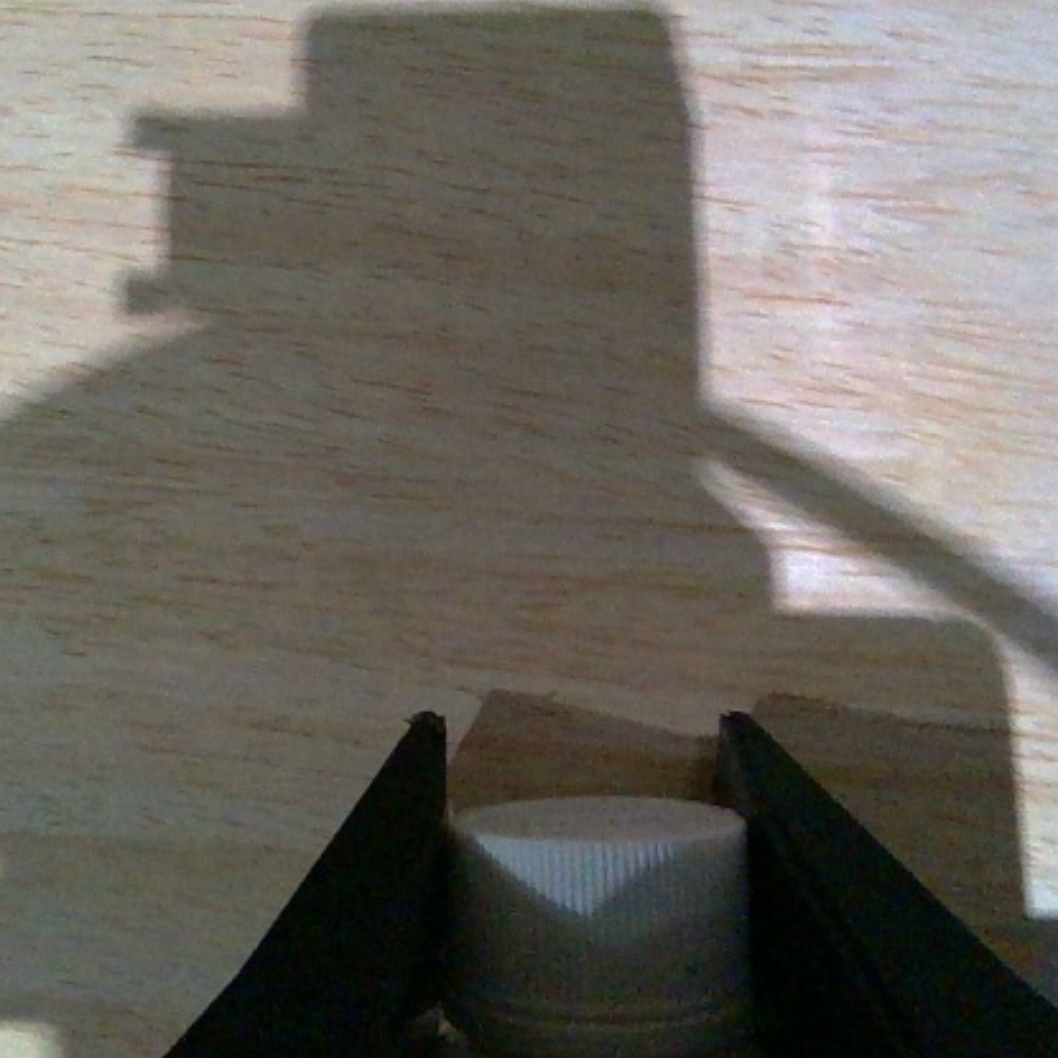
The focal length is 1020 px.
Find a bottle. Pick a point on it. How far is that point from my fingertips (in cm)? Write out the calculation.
Where the fingertips would meet: at (575, 755), depth ≈ 10.0 cm
Bottle: at (600, 929), depth ≈ 8.0 cm
Forward = object depth - fingertip depth = 8.0 - 10.0 = -2.0 cm
Right of the fingertips ≈ 0.0 cm
Down from the fingertips ≈ 0.9 cm
Distance = sqrt(forward^2 + right^2 + down^2) = sqrt((-2.0)^2 + 0.0^2 + 0.9^2) = 2.2 cm
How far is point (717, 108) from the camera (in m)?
0.111
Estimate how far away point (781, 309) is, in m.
0.108
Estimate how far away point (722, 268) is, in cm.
11.0
